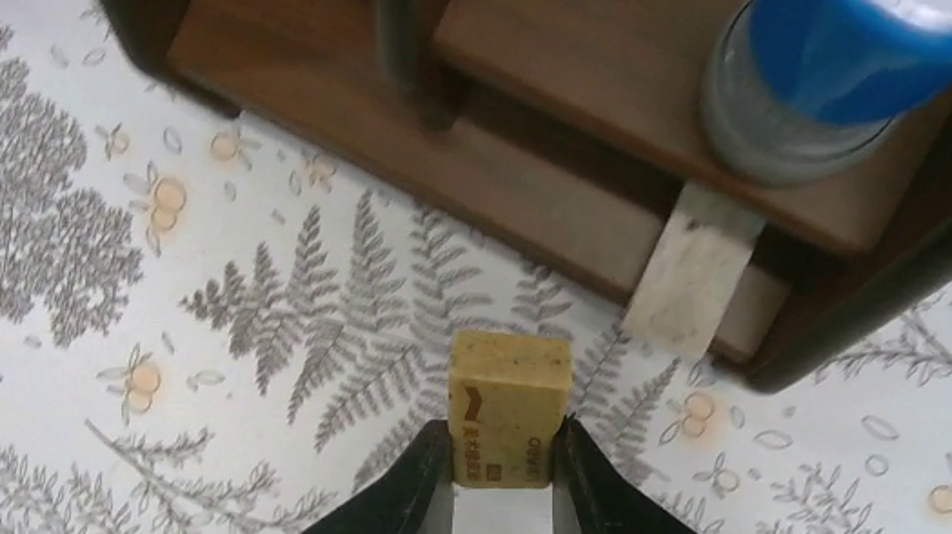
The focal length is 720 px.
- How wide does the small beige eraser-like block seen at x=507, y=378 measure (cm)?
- Looks like 2.0cm.
